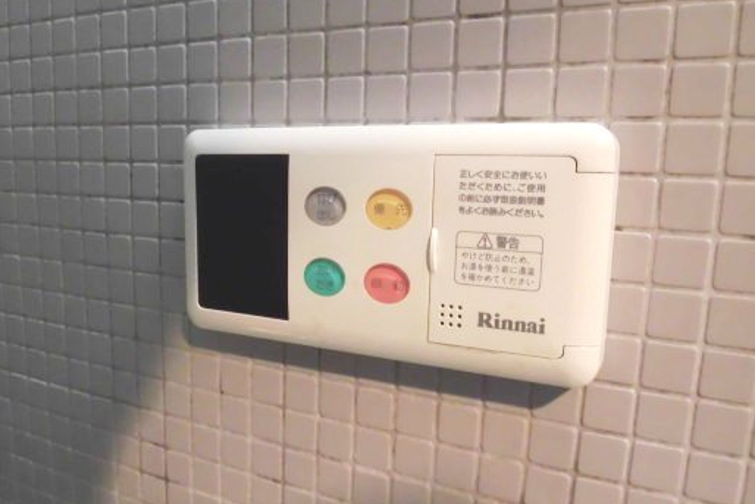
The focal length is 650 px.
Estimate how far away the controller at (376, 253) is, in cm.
28.6
